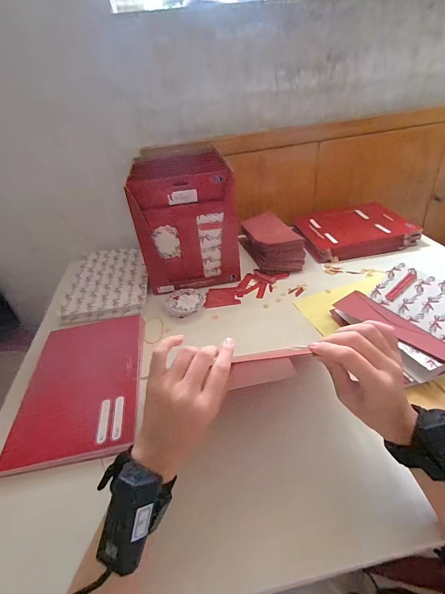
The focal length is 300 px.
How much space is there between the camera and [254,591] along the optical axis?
0.985 feet

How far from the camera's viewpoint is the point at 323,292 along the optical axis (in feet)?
2.043

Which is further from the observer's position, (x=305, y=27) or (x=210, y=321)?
(x=305, y=27)

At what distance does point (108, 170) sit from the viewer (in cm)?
74.8

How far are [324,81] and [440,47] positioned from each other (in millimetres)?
303

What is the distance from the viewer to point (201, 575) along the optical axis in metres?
0.295

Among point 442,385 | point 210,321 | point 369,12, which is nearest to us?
point 442,385

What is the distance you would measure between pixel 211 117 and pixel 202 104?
0.034m

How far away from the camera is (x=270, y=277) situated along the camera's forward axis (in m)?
0.685

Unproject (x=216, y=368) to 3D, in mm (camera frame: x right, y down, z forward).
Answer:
(-6, 67, 279)

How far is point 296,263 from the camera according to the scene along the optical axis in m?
0.690

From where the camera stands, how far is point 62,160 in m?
0.714

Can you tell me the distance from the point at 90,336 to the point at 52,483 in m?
0.241

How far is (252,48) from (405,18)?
1.204 feet

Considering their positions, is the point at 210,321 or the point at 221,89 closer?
the point at 210,321

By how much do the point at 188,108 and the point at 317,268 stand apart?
0.488 metres

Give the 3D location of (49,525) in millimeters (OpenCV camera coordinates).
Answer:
(-258, 341, 446)

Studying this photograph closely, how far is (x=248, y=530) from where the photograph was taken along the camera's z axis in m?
0.323

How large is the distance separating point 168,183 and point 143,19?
1.204ft

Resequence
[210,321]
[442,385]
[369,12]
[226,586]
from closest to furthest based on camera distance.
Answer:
[226,586] < [442,385] < [210,321] < [369,12]

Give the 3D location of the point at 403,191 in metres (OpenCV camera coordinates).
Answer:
(0.577, -0.336, 0.948)

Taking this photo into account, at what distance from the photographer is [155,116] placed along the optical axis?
709mm
